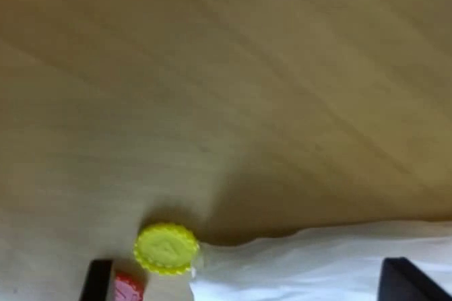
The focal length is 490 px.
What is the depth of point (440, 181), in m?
0.205
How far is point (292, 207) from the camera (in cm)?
22.4
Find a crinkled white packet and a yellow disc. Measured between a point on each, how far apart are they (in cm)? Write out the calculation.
Crinkled white packet: pixel (302, 273), depth ≈ 24.4 cm
Yellow disc: pixel (166, 248), depth ≈ 24.5 cm
Gap across the image ≈ 6.8 cm
Depth gap = 24.5 - 24.4 = 0.1 cm
Distance = √(gap across the image² + depth gap²) = √(6.8² + 0.1²) = 6.8 cm
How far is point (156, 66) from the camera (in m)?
0.188
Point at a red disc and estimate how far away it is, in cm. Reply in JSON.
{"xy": [128, 294], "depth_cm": 27.6}
